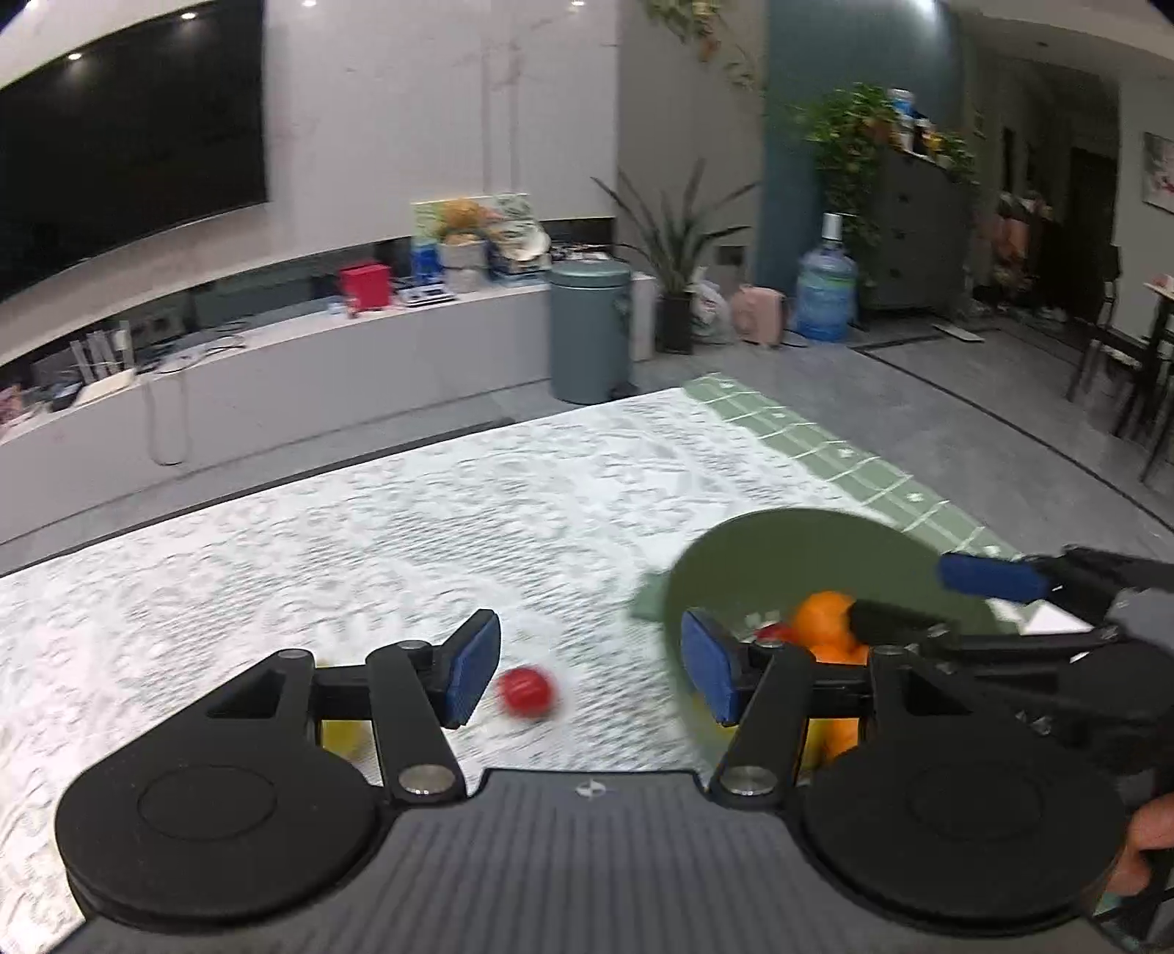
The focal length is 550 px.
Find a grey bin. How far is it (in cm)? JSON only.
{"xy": [588, 293], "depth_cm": 142.5}
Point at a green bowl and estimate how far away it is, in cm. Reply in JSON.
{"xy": [764, 561], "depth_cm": 32.5}
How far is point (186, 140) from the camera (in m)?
0.94
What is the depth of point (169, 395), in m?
1.13
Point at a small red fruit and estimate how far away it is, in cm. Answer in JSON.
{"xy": [527, 690], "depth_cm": 27.9}
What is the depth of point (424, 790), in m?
0.06
